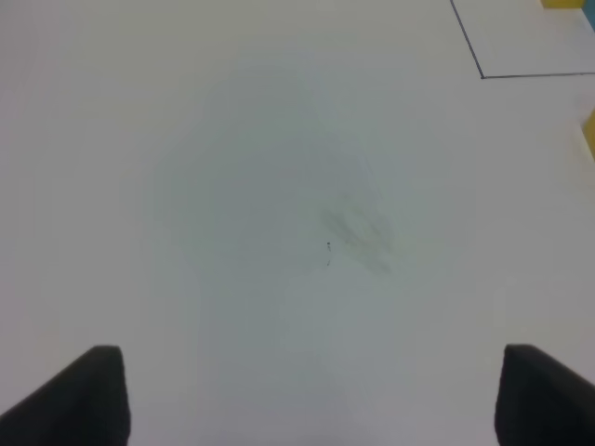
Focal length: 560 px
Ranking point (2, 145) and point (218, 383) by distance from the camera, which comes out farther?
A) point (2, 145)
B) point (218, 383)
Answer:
A
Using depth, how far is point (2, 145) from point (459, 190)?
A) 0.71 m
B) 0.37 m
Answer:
B
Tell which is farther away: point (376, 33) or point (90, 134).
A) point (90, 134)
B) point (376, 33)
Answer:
B
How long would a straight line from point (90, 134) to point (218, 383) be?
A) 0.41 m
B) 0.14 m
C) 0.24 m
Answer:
C
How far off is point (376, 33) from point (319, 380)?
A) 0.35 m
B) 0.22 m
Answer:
A
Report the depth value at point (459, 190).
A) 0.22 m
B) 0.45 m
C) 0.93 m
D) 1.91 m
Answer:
B
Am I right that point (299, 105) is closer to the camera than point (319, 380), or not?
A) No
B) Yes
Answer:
A
